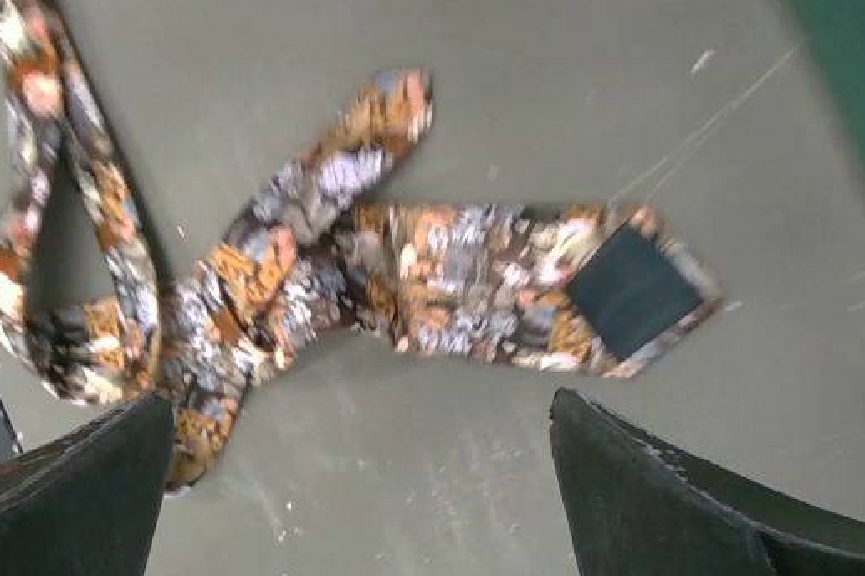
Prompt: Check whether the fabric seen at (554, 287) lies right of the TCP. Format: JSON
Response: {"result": true}

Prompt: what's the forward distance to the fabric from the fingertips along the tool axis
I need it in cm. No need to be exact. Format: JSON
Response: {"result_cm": 13}

